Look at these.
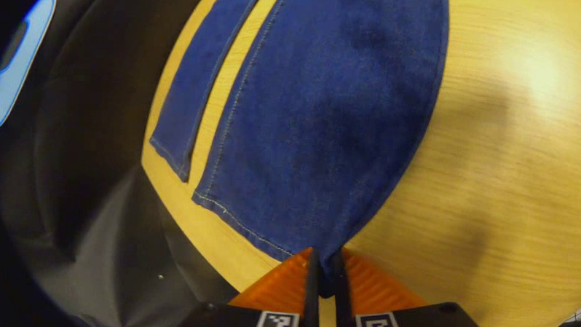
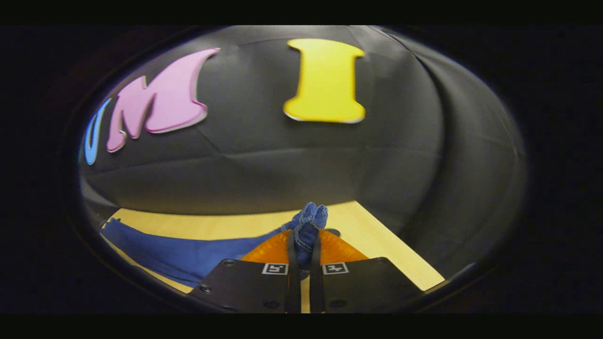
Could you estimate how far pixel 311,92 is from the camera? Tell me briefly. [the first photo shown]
Pixel 311,92 has a depth from the camera of 14.1cm.
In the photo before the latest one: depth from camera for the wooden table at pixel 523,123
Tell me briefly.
Along the camera's viewing axis, the wooden table at pixel 523,123 is 6.2cm out.
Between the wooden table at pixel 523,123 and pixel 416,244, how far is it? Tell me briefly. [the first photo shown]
The estimated distance from the wooden table at pixel 523,123 to pixel 416,244 is 8.5cm.
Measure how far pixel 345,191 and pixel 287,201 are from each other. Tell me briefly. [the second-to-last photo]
From pixel 345,191 to pixel 287,201 it is 4.5cm.
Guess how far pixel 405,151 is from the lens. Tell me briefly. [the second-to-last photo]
The z-distance from the camera to pixel 405,151 is 10.3cm.
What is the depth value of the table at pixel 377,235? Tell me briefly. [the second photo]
The z-distance from the camera to the table at pixel 377,235 is 28.6cm.
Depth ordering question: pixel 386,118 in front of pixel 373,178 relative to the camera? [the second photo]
yes
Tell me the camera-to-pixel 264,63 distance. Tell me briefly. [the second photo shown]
The z-distance from the camera to pixel 264,63 is 20.4cm.
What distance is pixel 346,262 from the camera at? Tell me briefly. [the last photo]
Pixel 346,262 sits 6.9cm from the camera.
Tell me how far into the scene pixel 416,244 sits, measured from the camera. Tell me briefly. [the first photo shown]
The z-distance from the camera to pixel 416,244 is 9.7cm.
